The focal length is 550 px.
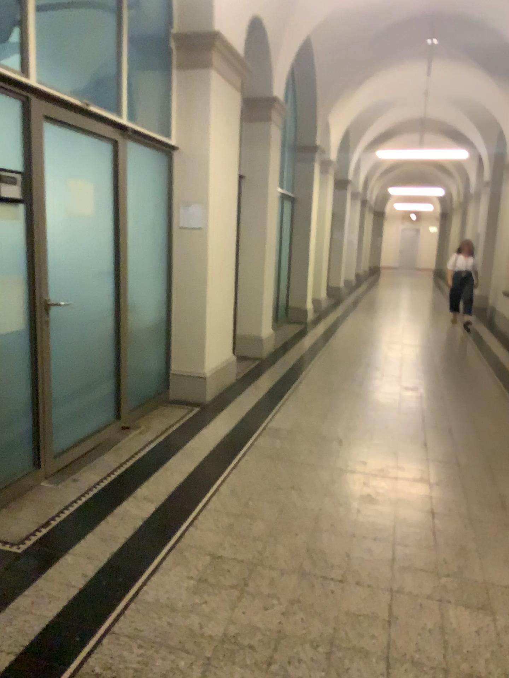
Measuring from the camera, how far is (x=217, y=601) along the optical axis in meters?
2.26

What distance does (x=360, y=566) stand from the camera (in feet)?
8.36

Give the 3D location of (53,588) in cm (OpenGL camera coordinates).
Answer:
(-83, -106, -229)

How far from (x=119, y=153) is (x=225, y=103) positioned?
55.4 inches

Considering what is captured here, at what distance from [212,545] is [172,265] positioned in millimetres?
2699

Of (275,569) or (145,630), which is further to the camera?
(275,569)

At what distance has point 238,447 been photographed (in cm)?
396

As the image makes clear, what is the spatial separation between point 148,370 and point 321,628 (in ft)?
9.23

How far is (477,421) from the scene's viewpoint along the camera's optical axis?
4.75 metres

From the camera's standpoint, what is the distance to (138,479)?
338 cm

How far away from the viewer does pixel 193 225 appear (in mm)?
4781

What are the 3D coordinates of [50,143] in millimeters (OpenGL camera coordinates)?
(-1154, 1073, -3148)

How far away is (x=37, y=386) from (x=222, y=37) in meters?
3.22

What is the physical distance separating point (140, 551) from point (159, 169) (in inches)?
119

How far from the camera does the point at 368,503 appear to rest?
3.19 metres

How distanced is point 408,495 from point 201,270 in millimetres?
2554

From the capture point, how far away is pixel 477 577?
8.23 ft

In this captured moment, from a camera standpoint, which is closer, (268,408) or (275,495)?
(275,495)

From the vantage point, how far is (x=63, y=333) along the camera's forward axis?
3369 mm

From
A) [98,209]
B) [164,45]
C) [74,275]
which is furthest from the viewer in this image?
[164,45]

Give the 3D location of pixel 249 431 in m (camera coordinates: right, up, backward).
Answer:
(-0.03, -0.78, -4.28)

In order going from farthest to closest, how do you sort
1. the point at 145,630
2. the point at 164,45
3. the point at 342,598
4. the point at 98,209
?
the point at 164,45, the point at 98,209, the point at 342,598, the point at 145,630

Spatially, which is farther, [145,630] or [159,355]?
[159,355]
